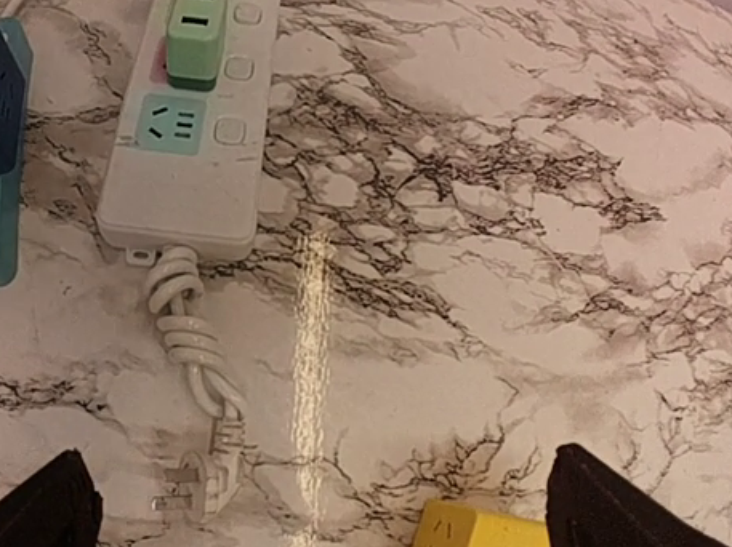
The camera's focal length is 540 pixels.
- Suppose the white power strip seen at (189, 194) stays put and the yellow cube adapter seen at (463, 543) is blown away from it. Would the yellow cube adapter seen at (463, 543) drift to the right in the photo?
- yes
- From the camera's view, which way should the yellow cube adapter seen at (463, 543) be slid if it is meant to get closer to the white power strip sideways: right or left?
- left
- With a dark bar growing down from the image's top, would the white power strip stay uncovered longer than the yellow cube adapter seen at (463, 543)?
- no
- Ranked by vertical place in the image, with rank 1 nearest the top edge, which of the white power strip or the yellow cube adapter seen at (463, 543) has the higher-numbered rank?
- the yellow cube adapter
